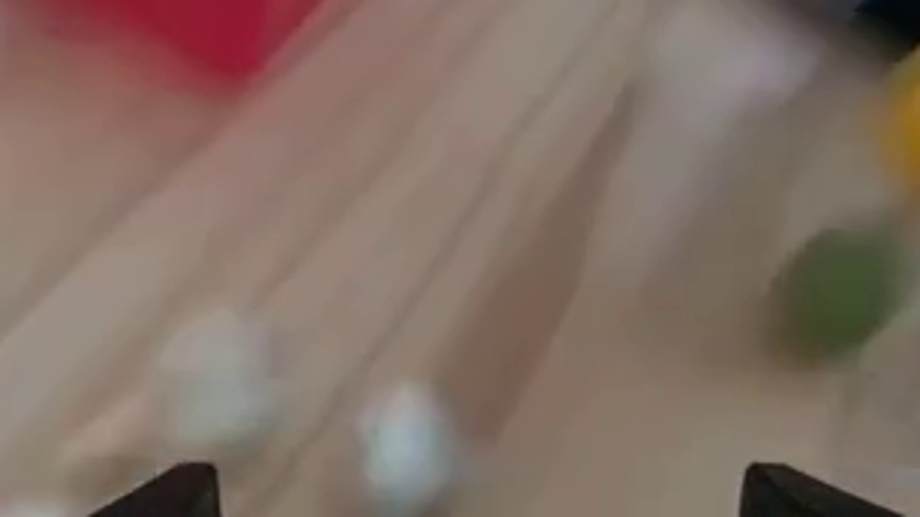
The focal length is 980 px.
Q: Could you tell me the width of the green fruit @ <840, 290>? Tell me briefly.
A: The width across the green fruit @ <840, 290> works out to 59 mm.
